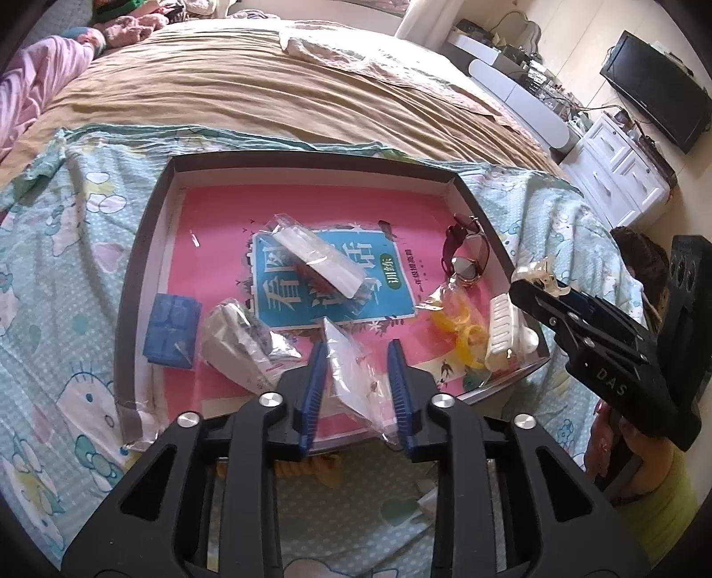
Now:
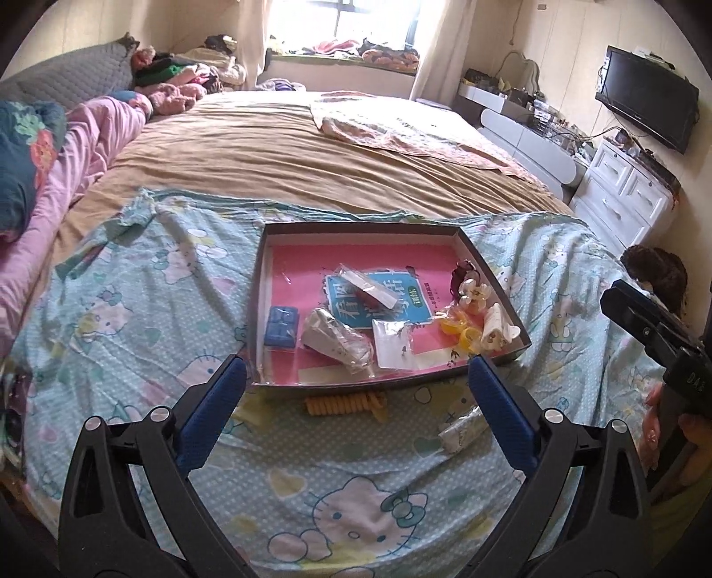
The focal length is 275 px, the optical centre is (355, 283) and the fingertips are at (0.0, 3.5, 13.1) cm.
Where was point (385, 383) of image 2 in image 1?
[326, 446]
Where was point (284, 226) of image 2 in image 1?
[202, 158]
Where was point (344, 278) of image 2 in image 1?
[279, 240]
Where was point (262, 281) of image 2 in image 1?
[157, 244]
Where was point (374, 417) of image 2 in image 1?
[321, 481]
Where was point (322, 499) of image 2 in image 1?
out of view
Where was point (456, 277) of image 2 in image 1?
[452, 239]
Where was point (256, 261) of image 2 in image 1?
[149, 212]
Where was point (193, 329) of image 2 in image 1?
[69, 329]
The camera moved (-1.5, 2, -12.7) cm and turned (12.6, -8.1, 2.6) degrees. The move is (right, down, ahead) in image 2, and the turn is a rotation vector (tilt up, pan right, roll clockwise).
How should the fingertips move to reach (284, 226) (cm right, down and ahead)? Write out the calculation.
Match in image 1: (202, 158)
Lens distortion: too large to triangulate
Depth by eye ≈ 35.6 cm
Right of the camera ≈ -9.6 cm
Down from the camera ≈ -7.7 cm
From the fingertips = (right, down, depth) − fingertips = (-9.6, -7.7, 35.6) − (0.0, 3.5, 13.1) = (-9.6, -11.2, 22.5) cm
Between the fingers? no
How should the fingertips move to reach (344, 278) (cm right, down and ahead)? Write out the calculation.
Match in image 1: (279, 240)
Lens distortion: small
Without the rotation = (279, 240) rotated by (-12.6, 8.1, -2.6) degrees = (320, 304)
Shift in y = 304 − 278 = 26 px
Pixels from centre = 304 − 283 = 21 px
Depth = (focal length × move down − pixels from centre × move ahead) ÷ shift = (275 × 2 − 21 × (-12.7)) ÷ 26 = (550 − (-266.7)) ÷ 26 = 816.7 ÷ 26 = 31.4 cm
Right of the camera = (x − centre x) × depth ÷ focal length = (344 − 355) × 31.4 ÷ 275 = -1.3 cm
Down from the camera = (y − centre y) × depth ÷ focal length = (278 − 283) × 31.4 ÷ 275 = -0.6 cm
From the fingertips = (right, down, depth) − fingertips = (-1.3, -0.6, 31.4) − (0.0, 3.5, 13.1) = (-1.3, -4.1, 18.3) cm
Between the fingers? no
